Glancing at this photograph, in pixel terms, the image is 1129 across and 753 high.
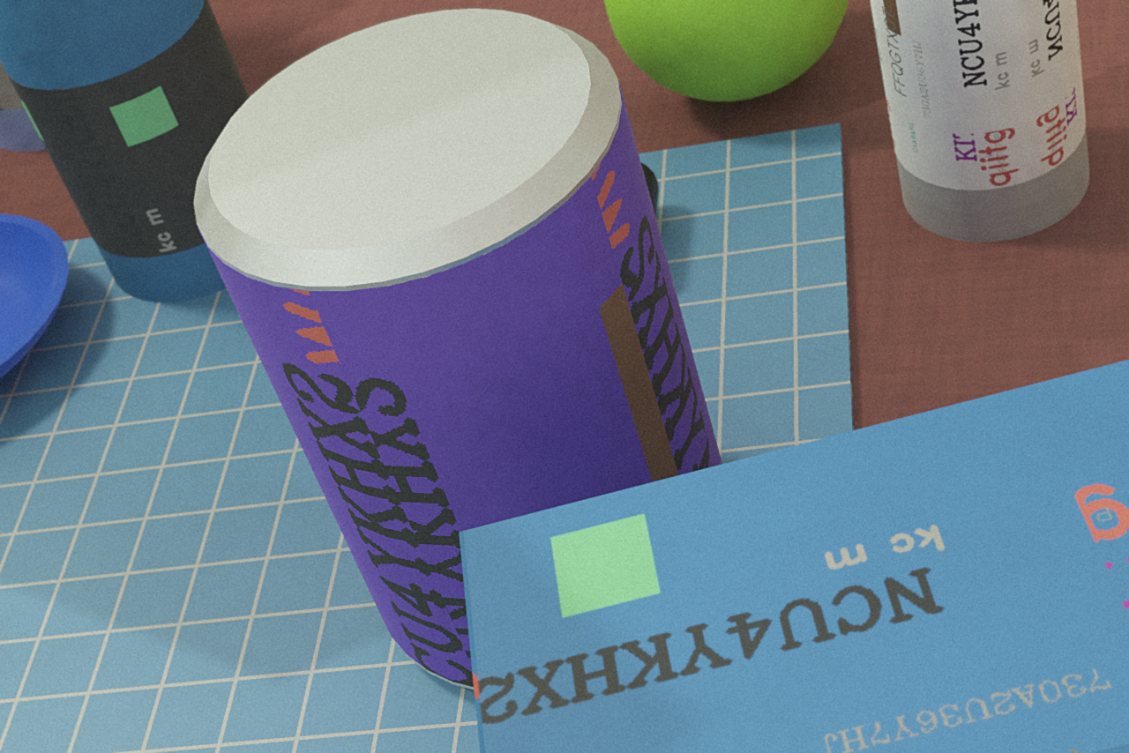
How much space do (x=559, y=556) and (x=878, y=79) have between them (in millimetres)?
264

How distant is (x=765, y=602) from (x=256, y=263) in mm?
106

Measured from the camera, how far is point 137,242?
47.7 cm

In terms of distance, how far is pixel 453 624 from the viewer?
35.2 cm

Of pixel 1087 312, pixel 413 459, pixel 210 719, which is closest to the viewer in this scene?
pixel 413 459

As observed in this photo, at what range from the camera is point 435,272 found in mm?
294

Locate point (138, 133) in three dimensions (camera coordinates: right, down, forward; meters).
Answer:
(-0.101, -0.057, 0.456)

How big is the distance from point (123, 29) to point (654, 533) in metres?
0.24

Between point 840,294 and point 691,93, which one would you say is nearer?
point 840,294

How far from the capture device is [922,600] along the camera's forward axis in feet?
0.78

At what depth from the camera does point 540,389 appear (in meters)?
0.31

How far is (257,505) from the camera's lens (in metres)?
0.42

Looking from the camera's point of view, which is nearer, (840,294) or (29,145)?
(840,294)

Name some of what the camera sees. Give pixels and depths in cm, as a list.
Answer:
- can [453,293]: 29.8 cm

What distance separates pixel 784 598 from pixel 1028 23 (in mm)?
195

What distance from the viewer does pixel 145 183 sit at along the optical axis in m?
0.47

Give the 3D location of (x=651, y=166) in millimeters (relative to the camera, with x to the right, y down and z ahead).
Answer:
(22, -53, 482)

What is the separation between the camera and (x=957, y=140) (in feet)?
1.37
